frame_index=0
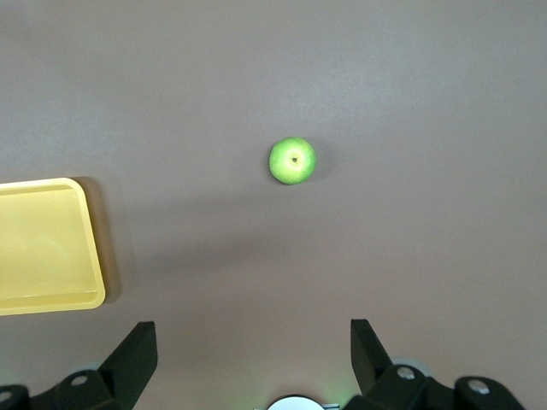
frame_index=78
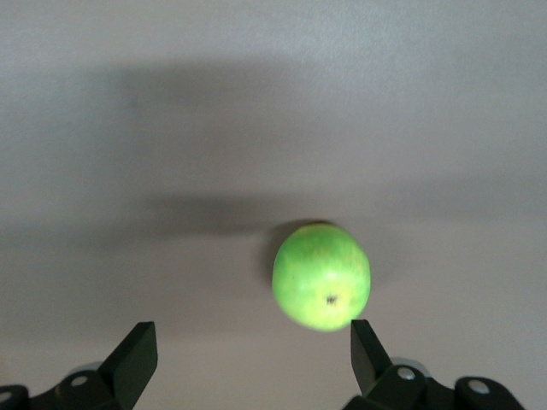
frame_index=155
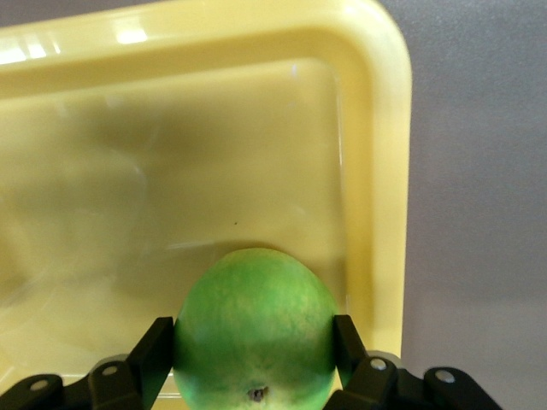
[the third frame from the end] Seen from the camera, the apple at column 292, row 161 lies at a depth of 0.540 metres.
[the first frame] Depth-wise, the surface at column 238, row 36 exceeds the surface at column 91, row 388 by 0.466 metres.
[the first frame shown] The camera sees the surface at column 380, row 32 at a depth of 0.553 metres.
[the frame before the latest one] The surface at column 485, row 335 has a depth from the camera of 0.341 metres.
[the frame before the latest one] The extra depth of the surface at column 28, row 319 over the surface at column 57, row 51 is 0.098 metres.
